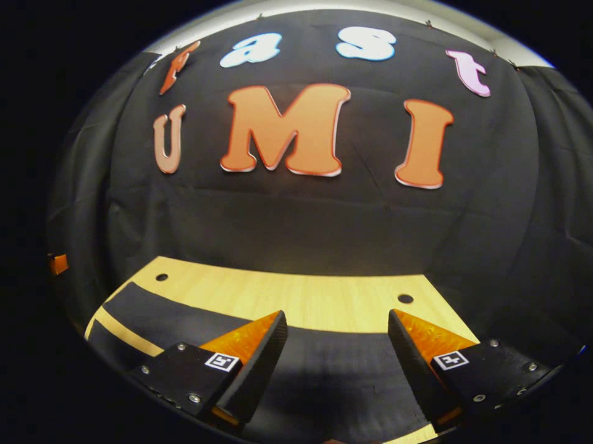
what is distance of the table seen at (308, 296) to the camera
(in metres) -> 0.569
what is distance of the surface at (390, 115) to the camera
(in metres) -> 0.426
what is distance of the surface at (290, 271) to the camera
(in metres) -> 0.699
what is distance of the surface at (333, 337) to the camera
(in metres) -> 0.388
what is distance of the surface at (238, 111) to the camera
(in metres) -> 0.495
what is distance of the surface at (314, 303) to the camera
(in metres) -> 0.534
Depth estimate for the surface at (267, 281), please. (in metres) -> 0.655
